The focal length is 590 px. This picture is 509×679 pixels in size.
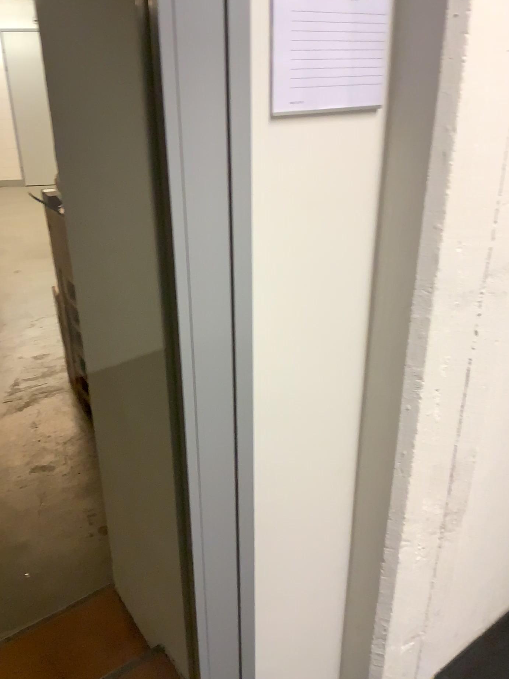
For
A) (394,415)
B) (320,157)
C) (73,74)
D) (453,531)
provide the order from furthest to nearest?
(453,531) → (73,74) → (394,415) → (320,157)

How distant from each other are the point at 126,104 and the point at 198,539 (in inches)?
31.4

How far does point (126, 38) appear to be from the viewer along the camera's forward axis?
3.35 ft

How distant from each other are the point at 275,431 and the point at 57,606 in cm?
163

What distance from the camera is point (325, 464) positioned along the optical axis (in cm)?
122

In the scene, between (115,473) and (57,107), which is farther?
(115,473)

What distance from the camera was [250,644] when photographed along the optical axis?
128 centimetres

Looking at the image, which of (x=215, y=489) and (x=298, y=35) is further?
(x=215, y=489)

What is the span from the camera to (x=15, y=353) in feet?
9.89

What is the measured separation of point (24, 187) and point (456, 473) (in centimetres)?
246

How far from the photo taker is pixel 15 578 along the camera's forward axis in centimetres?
237

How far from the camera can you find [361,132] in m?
0.94

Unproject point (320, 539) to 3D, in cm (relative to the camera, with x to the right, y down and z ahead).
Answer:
(14, 43, 129)

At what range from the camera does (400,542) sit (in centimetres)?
128

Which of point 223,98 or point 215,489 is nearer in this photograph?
point 223,98

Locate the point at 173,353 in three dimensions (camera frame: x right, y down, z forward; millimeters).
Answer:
(-126, 22, 915)

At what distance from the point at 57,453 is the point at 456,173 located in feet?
8.82

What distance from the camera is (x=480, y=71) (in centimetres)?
89

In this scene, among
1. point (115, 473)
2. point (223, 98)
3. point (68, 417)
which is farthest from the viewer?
point (68, 417)

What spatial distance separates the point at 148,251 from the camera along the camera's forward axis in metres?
1.17

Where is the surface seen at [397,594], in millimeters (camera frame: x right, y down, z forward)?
(332, 592, 1381)

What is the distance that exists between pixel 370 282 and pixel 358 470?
0.41m

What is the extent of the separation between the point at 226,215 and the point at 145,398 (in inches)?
27.4
